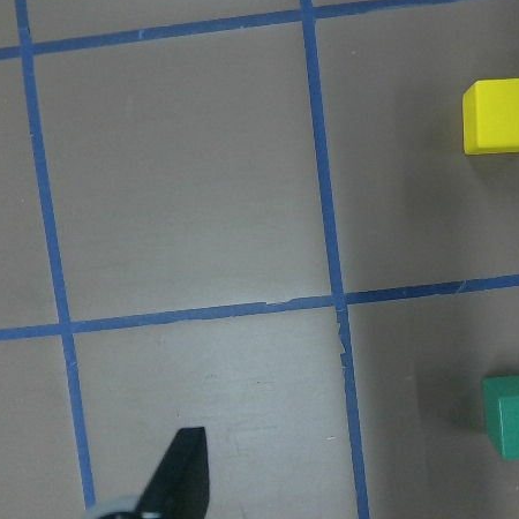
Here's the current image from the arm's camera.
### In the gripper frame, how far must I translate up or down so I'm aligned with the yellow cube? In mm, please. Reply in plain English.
In the wrist view, the vertical jog that puts the tool tip in line with the yellow cube is 129 millimeters up.

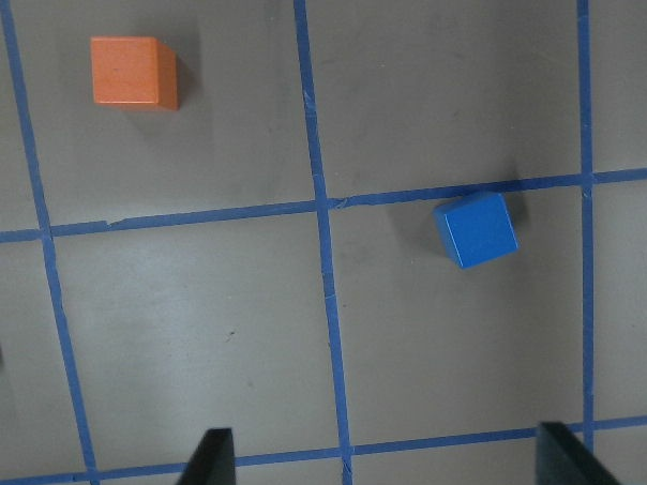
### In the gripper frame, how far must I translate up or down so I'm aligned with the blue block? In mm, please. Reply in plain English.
In the wrist view, the vertical jog that puts the tool tip in line with the blue block is 57 millimeters up.

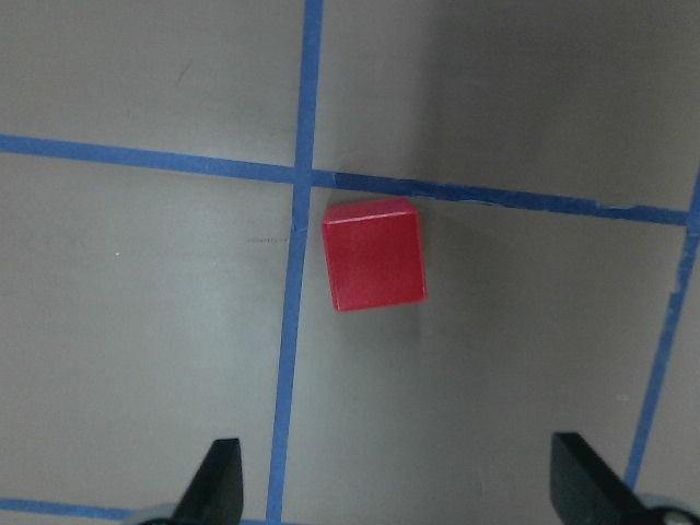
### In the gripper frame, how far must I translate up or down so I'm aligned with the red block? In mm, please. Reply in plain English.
In the wrist view, the vertical jog that puts the tool tip in line with the red block is 60 millimeters up.

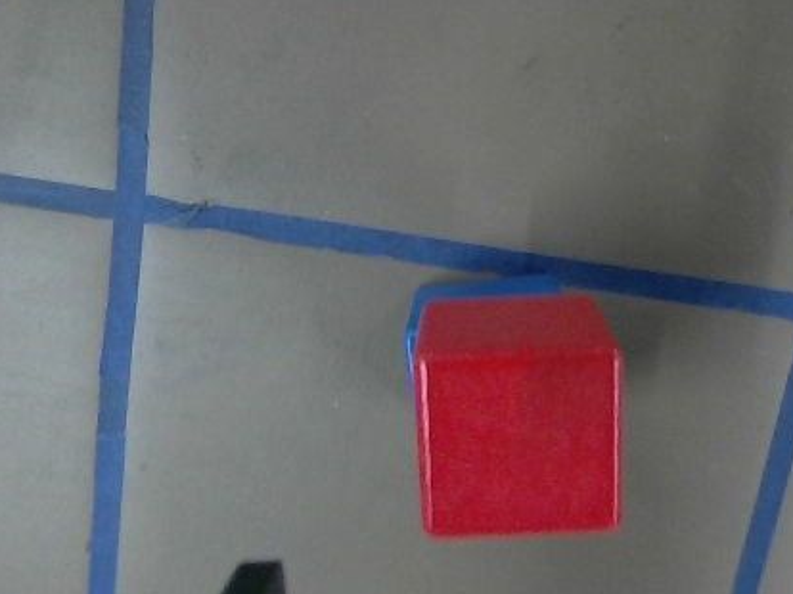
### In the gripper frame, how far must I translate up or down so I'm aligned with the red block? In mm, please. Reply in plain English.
In the wrist view, the vertical jog that puts the tool tip in line with the red block is 24 millimeters up.

